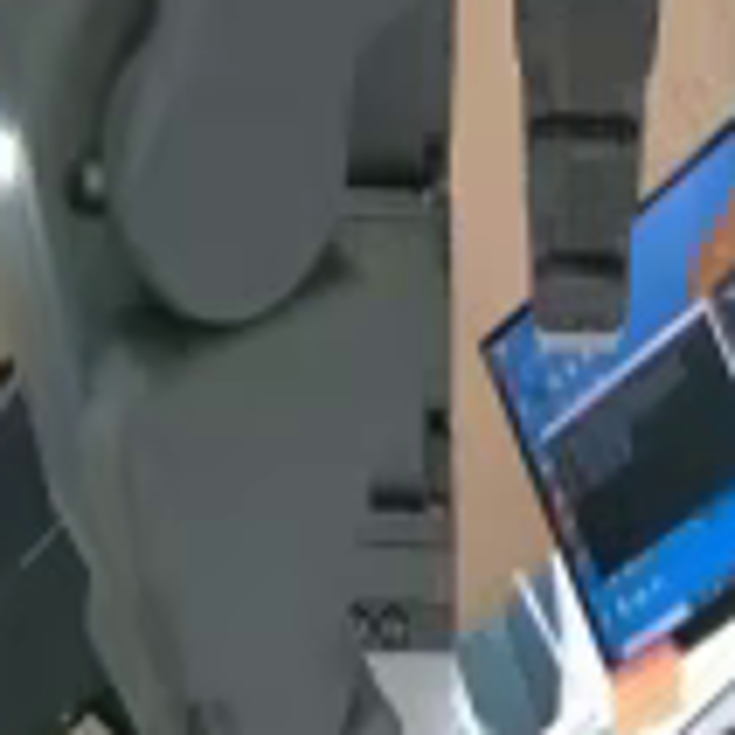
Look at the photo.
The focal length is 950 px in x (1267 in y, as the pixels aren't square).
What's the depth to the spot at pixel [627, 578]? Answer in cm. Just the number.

95.2

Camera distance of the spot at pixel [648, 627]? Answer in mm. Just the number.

937

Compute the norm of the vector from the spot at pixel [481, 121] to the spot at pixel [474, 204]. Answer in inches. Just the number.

6.9

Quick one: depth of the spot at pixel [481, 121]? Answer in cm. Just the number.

274.7

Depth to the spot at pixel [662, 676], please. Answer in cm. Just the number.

90.3

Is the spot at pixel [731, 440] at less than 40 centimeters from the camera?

Nope.

